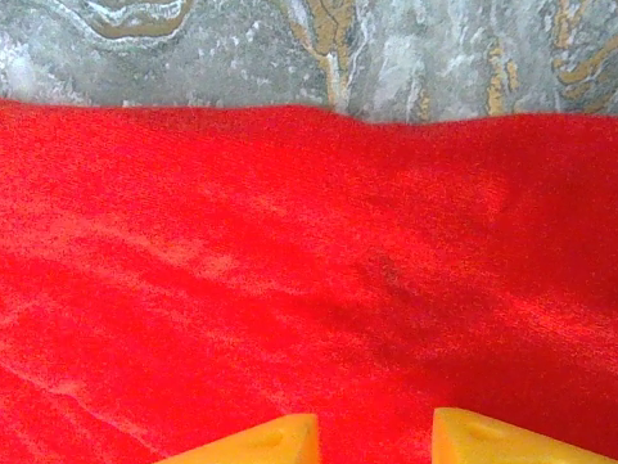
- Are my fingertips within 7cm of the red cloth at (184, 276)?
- yes
